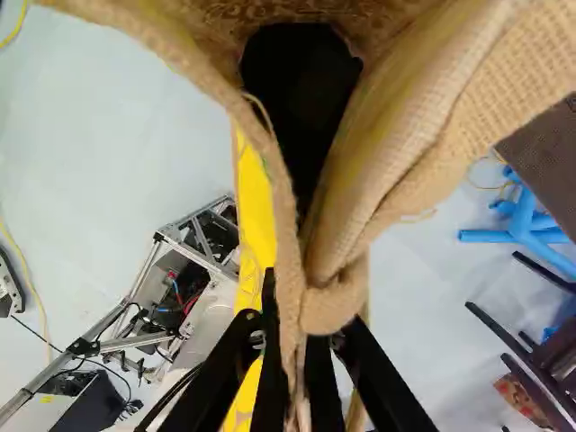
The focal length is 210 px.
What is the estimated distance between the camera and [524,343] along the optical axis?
1231 millimetres

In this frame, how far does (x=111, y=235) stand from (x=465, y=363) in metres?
2.271

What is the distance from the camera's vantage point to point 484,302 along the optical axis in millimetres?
1188

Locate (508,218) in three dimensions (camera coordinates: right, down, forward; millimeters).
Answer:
(1042, -28, 1029)

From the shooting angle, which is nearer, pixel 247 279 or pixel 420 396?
pixel 247 279

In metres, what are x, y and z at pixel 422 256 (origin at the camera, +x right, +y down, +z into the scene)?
(0.664, 0.172, 1.118)

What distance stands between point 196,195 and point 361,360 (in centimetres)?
112.7

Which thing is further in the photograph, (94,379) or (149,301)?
(94,379)

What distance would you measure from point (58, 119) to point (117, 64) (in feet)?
1.363

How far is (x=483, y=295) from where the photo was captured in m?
1.174

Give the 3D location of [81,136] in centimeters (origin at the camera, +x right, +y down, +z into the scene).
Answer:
(-102.0, -41.8, 100.1)

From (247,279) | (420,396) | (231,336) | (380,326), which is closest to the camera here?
(231,336)

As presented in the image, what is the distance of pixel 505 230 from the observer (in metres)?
0.999

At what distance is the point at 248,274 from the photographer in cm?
29.2

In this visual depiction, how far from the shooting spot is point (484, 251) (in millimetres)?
1093

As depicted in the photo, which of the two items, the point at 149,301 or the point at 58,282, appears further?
the point at 58,282

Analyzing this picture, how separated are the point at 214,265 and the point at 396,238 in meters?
0.917

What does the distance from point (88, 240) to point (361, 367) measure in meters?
1.625

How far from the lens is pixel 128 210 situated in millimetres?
1119

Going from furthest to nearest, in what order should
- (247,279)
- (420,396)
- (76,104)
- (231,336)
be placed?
(420,396) > (76,104) > (247,279) > (231,336)

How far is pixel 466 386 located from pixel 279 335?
2037 millimetres

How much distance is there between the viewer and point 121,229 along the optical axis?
115.9cm

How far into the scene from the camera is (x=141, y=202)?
1102 millimetres
